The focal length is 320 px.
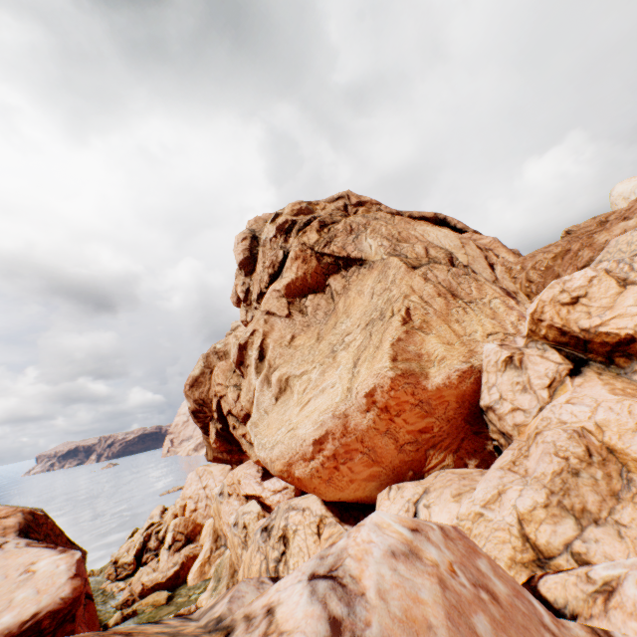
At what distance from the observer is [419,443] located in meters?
14.9

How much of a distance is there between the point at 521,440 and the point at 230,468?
143ft

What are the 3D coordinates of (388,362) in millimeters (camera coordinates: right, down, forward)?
(3231, 2039, 14664)

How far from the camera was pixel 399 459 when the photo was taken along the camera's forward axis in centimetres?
1477

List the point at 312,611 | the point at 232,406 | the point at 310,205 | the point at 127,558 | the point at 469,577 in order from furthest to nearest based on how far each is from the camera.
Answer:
1. the point at 127,558
2. the point at 310,205
3. the point at 232,406
4. the point at 469,577
5. the point at 312,611

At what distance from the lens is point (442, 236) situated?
25016 millimetres

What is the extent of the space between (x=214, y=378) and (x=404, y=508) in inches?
673

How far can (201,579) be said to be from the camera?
35312 millimetres

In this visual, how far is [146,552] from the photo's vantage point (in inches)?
1678

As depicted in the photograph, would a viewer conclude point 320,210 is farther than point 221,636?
Yes

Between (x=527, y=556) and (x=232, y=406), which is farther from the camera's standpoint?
(x=232, y=406)

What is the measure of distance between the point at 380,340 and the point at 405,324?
167 cm

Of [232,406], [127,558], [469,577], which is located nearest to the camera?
[469,577]

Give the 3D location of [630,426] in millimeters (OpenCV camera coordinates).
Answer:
(8588, 2972, 8766)

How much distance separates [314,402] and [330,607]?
1203cm

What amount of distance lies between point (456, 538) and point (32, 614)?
1926 cm

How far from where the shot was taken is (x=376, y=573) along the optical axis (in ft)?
14.0

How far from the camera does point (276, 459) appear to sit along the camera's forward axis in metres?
14.1

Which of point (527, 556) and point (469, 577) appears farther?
point (527, 556)

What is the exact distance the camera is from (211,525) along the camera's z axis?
1619 inches

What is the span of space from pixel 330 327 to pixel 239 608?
16302mm

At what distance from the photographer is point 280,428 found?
609 inches

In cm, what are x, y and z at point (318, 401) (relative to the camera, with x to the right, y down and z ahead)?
(2, 406, 1558)
